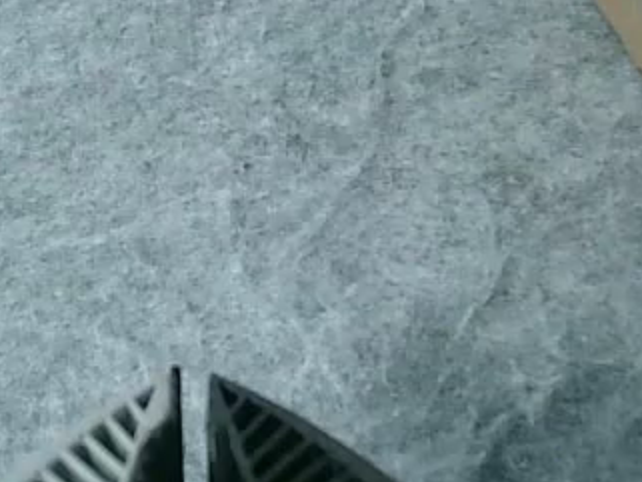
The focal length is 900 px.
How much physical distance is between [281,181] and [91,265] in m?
0.06

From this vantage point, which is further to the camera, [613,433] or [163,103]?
[163,103]

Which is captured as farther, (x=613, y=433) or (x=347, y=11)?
(x=347, y=11)

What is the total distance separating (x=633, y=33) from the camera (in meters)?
0.24

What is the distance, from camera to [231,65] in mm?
284

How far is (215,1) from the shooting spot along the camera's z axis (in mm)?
302

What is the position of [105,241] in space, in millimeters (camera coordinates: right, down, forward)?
(-63, 0, 259)

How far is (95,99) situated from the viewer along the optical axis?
0.952ft

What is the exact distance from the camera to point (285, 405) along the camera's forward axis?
0.22 metres

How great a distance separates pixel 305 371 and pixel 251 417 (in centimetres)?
10.4

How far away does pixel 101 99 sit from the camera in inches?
11.39

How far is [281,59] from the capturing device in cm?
28.1

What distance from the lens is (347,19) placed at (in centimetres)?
28.3

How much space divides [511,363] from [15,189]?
6.31 inches

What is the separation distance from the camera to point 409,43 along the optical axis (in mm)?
272

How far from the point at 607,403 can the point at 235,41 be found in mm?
160

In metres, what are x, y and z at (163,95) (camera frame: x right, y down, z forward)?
(-0.050, -0.046, 0.284)

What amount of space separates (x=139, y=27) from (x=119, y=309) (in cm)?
10.9

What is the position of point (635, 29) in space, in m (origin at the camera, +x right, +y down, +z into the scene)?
(0.080, -0.054, 0.235)

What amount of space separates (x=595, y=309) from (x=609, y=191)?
33mm
